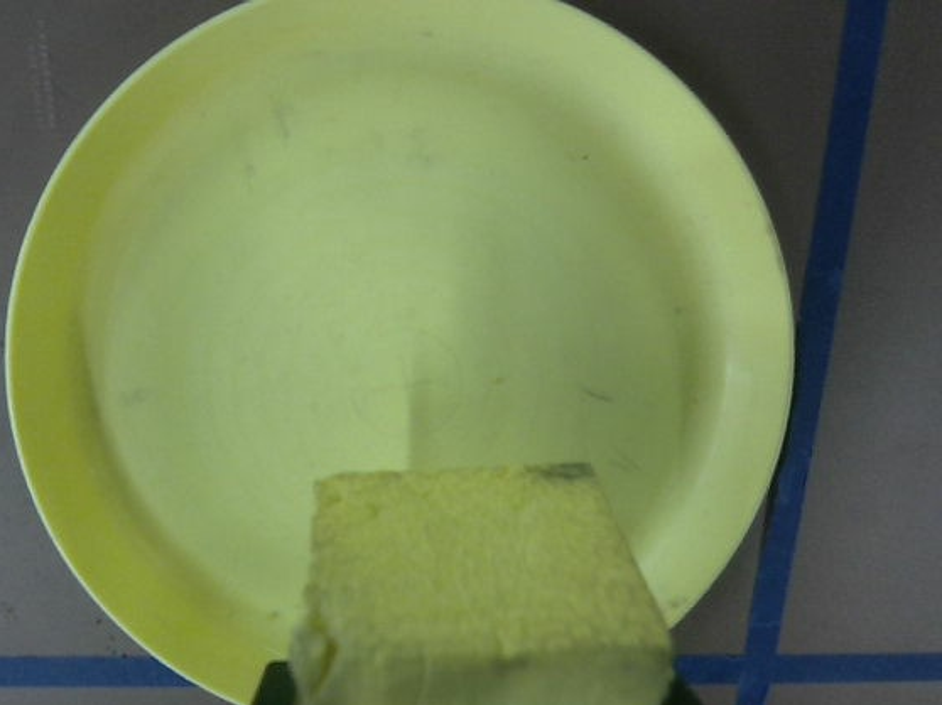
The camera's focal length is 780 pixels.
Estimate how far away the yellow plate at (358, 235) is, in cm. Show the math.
True span ~ 18.1 cm
Opposite edges: (11, 396), (779, 251)
Span in pixels = sqrt((779 - 11)**2 + (396 - 251)**2) = 782 px
Distance from the camera = focal length * true span / span in pixels = 780 * 18.1 / 782 = 18.1 cm
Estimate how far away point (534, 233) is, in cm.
19.1
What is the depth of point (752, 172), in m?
0.19
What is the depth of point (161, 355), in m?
0.19
